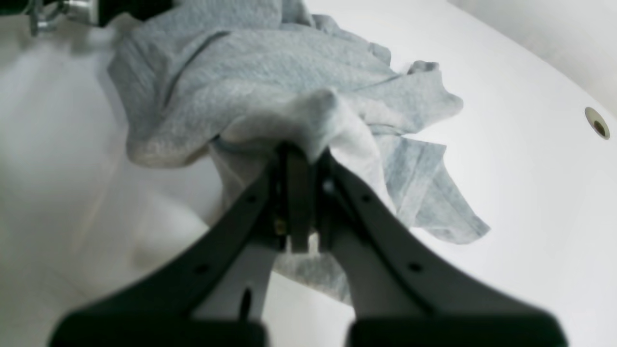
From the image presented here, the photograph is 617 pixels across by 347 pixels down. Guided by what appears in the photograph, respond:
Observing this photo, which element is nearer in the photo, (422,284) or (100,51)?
(422,284)

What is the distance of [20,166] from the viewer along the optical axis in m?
0.184

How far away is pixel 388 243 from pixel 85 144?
237 mm

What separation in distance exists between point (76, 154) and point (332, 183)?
0.209m

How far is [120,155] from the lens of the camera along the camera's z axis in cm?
20.3

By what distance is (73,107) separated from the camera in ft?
0.686

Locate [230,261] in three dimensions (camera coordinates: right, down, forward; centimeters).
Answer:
(-1.8, 2.0, 6.1)

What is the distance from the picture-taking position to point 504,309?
48 mm

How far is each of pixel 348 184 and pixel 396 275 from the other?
4.0 centimetres

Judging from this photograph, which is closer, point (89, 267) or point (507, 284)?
point (89, 267)

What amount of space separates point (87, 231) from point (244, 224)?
172 mm

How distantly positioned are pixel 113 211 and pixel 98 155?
0.156 ft

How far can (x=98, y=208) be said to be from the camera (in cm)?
18.6

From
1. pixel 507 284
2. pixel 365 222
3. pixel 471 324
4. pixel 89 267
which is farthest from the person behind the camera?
pixel 507 284

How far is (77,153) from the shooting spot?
7.73 inches

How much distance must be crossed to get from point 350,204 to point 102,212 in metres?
0.190

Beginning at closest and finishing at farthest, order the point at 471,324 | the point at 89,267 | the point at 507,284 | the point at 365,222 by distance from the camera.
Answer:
the point at 471,324, the point at 365,222, the point at 89,267, the point at 507,284

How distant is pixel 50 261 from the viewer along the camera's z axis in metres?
0.168

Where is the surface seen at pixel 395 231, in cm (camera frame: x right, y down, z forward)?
(2.3, 1.5, 7.0)

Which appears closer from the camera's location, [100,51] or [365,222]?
[365,222]

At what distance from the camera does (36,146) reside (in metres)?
0.191

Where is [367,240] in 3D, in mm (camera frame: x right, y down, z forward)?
(15, 18, 70)

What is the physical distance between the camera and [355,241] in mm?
78
